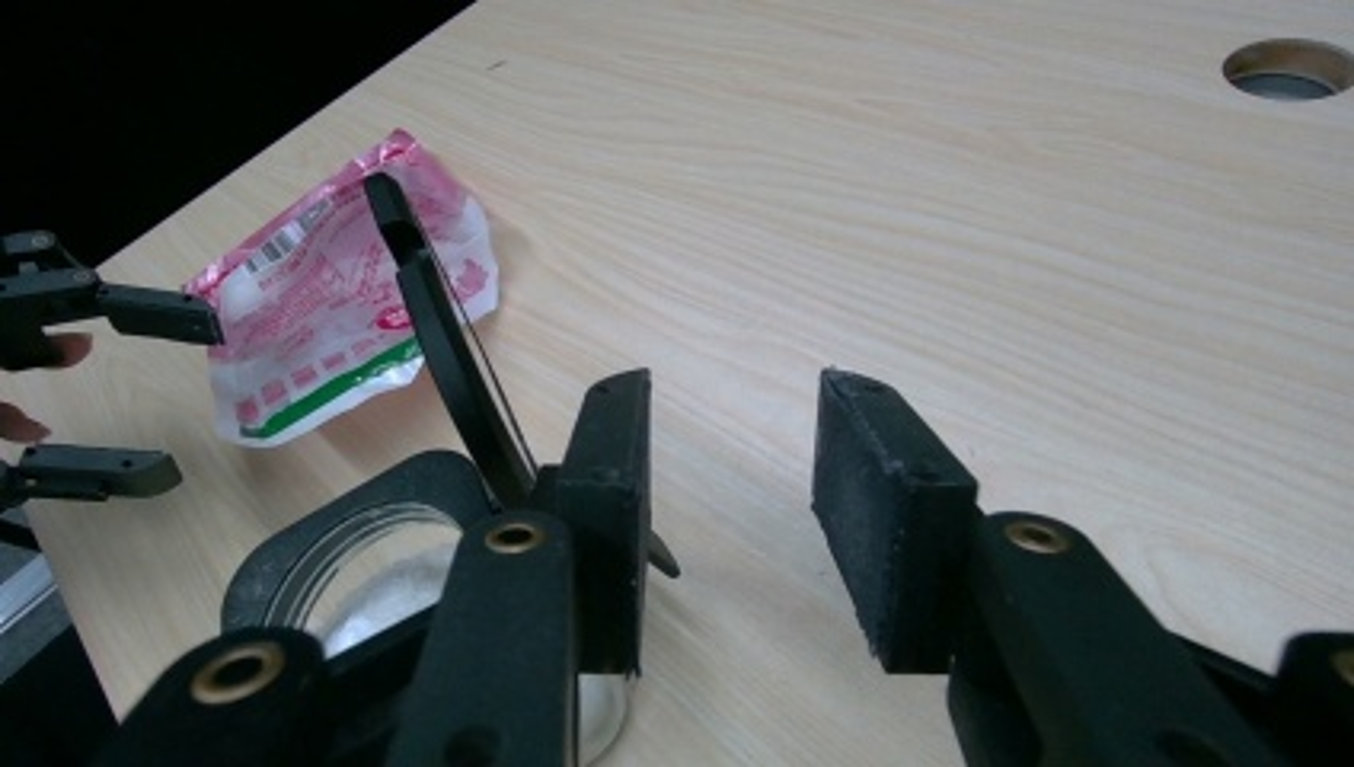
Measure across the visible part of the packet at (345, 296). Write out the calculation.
Actual size ~ 15.3 cm
Opposite edges: (214, 395), (473, 202)
Size in the image = sqrt((473 - 214)**2 + (395 - 202)**2) = 323 px
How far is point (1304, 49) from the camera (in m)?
0.319
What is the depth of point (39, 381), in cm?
40.1
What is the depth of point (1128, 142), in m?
0.309
